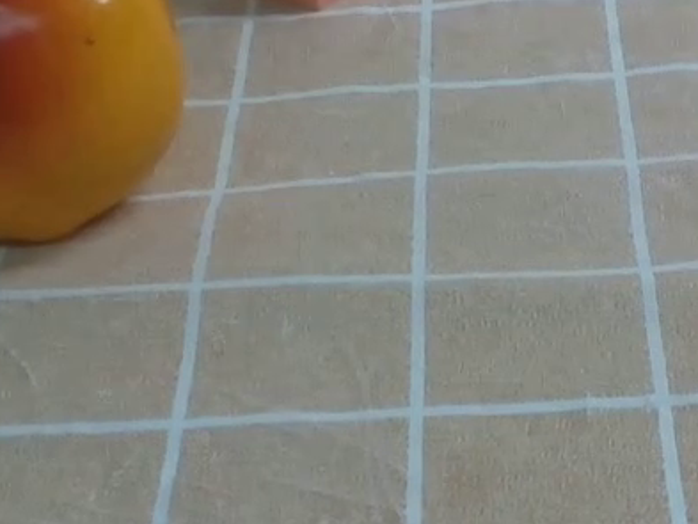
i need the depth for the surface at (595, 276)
Roughly 33.8 cm
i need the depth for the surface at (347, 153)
Roughly 38.5 cm
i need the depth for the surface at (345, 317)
Roughly 33.8 cm
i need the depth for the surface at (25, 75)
Roughly 33.0 cm
